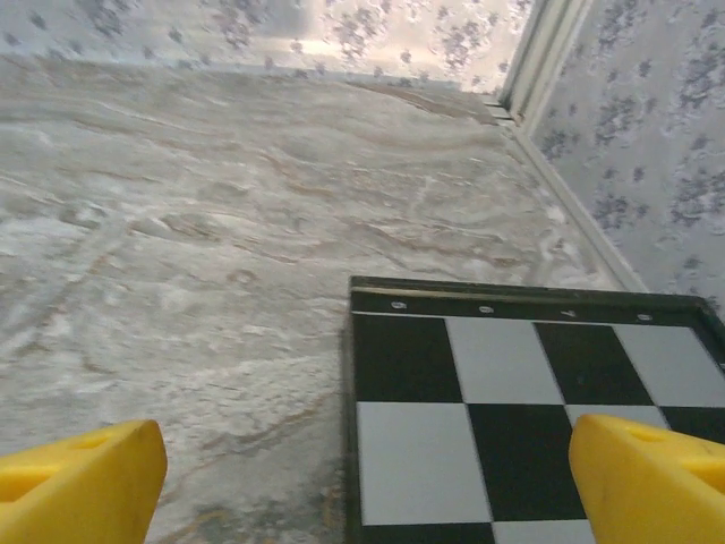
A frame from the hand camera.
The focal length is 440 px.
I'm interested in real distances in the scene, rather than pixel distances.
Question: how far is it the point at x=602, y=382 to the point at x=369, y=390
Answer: around 0.095 meters

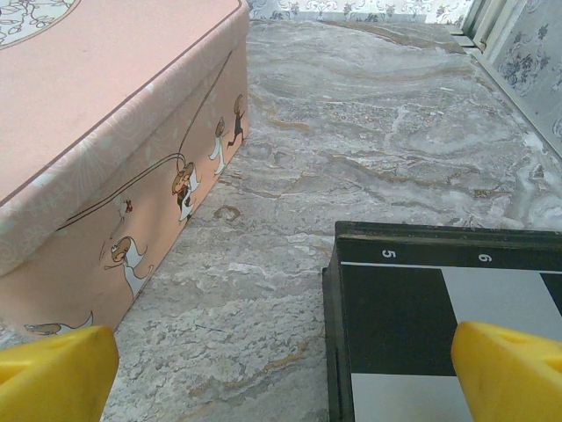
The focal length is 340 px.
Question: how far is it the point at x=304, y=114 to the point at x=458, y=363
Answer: around 0.205 meters

